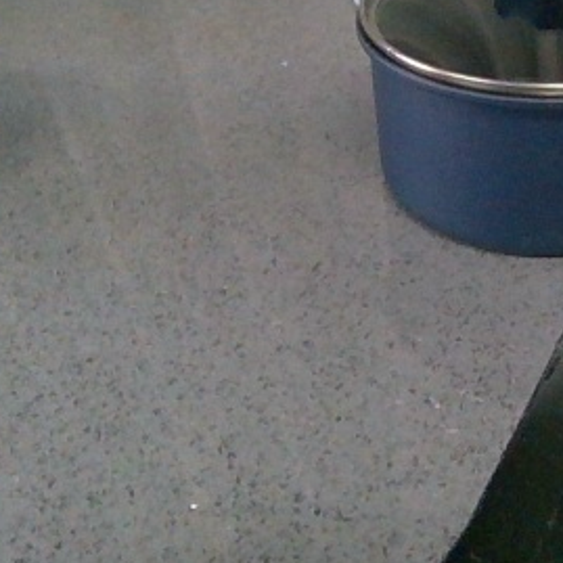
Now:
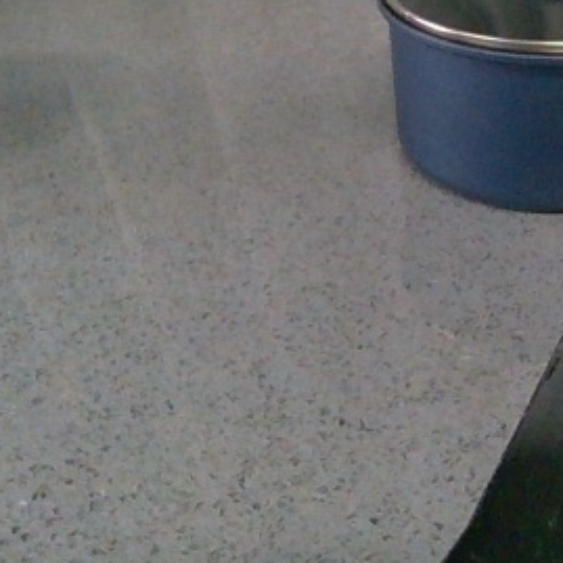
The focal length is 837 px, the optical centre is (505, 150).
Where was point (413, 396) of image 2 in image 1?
[395, 479]
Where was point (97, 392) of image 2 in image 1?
[52, 475]
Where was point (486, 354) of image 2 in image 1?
[474, 427]
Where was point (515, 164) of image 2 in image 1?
[506, 208]
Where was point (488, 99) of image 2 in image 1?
[476, 141]
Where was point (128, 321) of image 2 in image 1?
[89, 388]
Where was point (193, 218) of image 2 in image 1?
[162, 265]
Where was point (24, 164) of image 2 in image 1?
out of view
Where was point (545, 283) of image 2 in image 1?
[537, 341]
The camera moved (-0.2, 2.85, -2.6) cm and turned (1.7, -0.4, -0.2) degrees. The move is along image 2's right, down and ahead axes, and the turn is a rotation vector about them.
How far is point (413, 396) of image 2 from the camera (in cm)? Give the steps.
Match in image 1: (395, 479)
Lens distortion: small
Without the rotation = (395, 479) rotated by (-1.7, 0.4, 0.2) degrees = (398, 507)
Shift in y = 507 − 396 = 111 px
Pixels from centre = 507 − 150 = 357 px
Depth = (focal length × move down − pixels from centre × move ahead) / shift = (837 × 2.85 − 357 × (-2.6)) / 111 = (2385.45 − (-928.2)) / 111 = 3313.65 / 111 = 29.9 cm
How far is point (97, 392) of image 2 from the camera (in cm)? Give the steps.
Match in image 1: (52, 475)
Lens distortion: too large to triangulate
Estimated depth ≈ 30.0 cm
